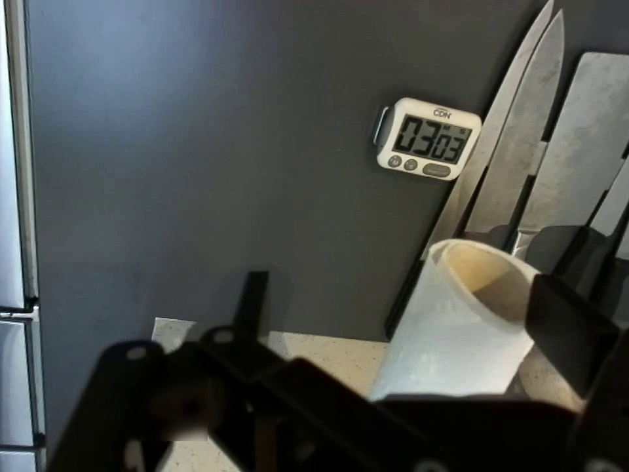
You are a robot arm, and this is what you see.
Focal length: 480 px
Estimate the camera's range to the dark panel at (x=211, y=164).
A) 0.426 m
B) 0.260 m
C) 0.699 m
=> A) 0.426 m
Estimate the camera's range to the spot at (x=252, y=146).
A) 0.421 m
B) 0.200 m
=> A) 0.421 m
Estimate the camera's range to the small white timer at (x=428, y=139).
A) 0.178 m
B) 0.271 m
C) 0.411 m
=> C) 0.411 m
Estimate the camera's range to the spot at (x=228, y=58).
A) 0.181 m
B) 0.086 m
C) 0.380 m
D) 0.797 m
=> C) 0.380 m
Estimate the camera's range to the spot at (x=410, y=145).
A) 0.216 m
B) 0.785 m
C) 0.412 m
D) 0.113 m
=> C) 0.412 m
